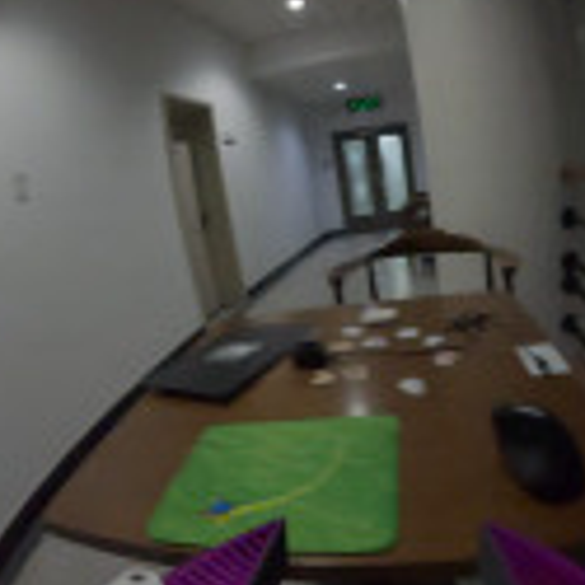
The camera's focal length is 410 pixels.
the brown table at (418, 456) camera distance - 38 centimetres
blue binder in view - False
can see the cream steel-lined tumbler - False
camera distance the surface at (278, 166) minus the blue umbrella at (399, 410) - Not in this picture
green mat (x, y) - (287, 484)
